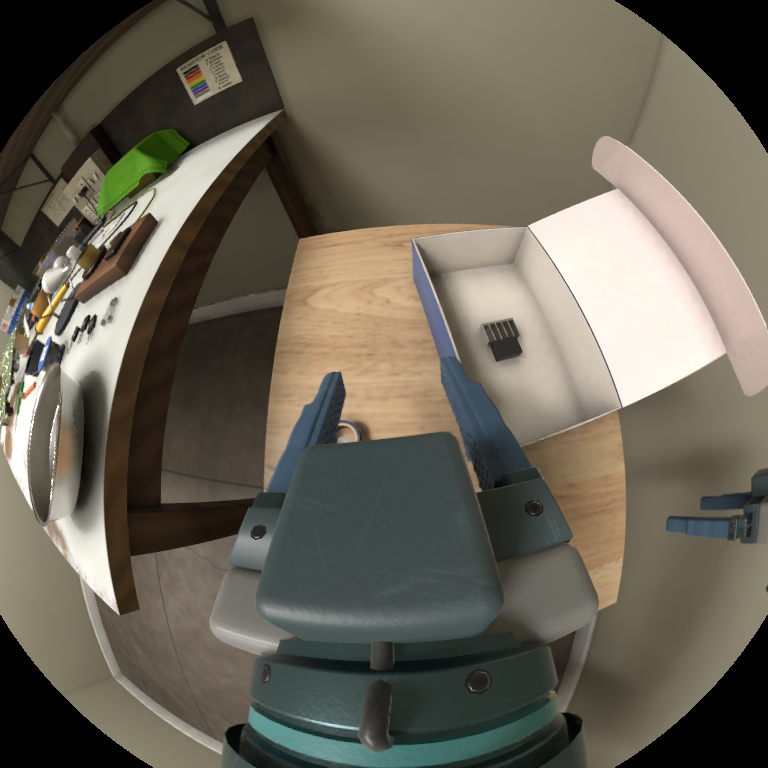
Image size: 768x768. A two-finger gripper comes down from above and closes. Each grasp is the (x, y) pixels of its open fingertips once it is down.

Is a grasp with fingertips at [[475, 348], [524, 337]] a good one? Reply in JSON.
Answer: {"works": true}

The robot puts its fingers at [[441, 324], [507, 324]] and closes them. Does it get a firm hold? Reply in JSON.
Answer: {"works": false, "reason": "finger_hits_object"}

